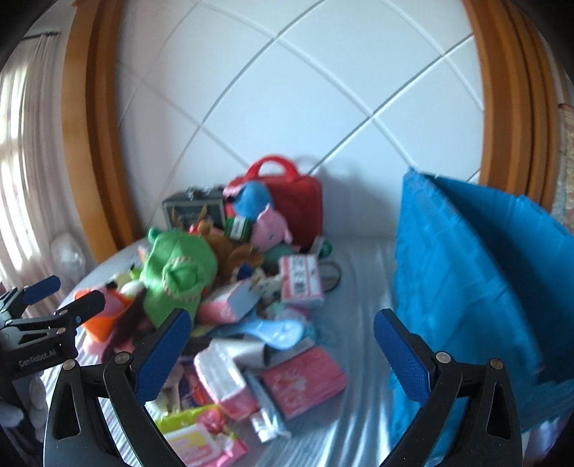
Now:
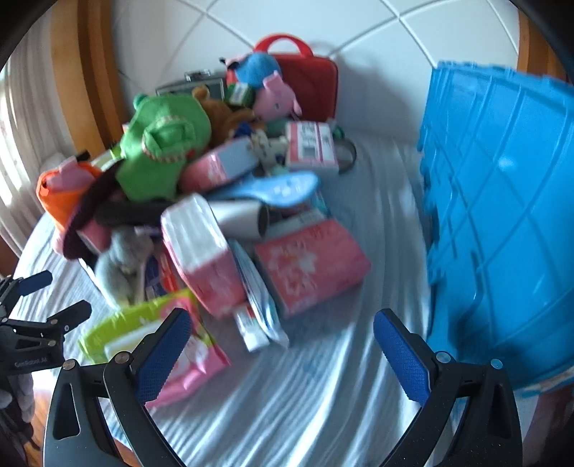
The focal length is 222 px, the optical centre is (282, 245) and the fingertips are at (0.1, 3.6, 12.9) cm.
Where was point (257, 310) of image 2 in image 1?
[266, 418]
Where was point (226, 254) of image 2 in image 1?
[245, 390]
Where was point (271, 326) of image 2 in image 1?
[277, 426]
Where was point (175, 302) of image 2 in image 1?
[208, 412]
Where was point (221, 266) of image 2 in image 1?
[242, 396]
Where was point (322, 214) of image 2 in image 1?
[311, 341]
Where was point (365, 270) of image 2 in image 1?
[344, 383]
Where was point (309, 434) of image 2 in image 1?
out of view
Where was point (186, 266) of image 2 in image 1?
[219, 397]
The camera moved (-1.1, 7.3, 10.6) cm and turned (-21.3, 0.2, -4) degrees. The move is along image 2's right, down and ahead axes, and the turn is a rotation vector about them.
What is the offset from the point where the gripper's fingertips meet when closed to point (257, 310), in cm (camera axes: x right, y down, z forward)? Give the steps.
Match in image 1: (266, 418)
Lens distortion: too large to triangulate
Depth by eye ≈ 19.2 cm
Right of the camera ≈ -2.2 cm
Down from the camera ≈ 5.9 cm
From the fingertips = (right, down, depth) − fingertips = (-2.2, 5.9, 19.2) − (0.1, 3.6, 12.9) = (-2.3, 2.3, 6.3) cm
If I closed now, would that point be between the fingertips? no
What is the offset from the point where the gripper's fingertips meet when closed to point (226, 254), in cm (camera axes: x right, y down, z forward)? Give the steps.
Match in image 1: (245, 390)
Lens distortion: too large to triangulate
Depth by eye ≈ 17.3 cm
Right of the camera = (x − centre x) × depth ÷ focal length = (226 − 282) × 17.3 ÷ 222 = -4.4 cm
Down from the camera = (y − centre y) × depth ÷ focal length = (254 − 245) × 17.3 ÷ 222 = 0.7 cm
From the fingertips = (right, down, depth) − fingertips = (-4.4, 0.7, 17.3) − (0.1, 3.6, 12.9) = (-4.5, -2.9, 4.4) cm
If I closed now, would that point be between the fingertips? no
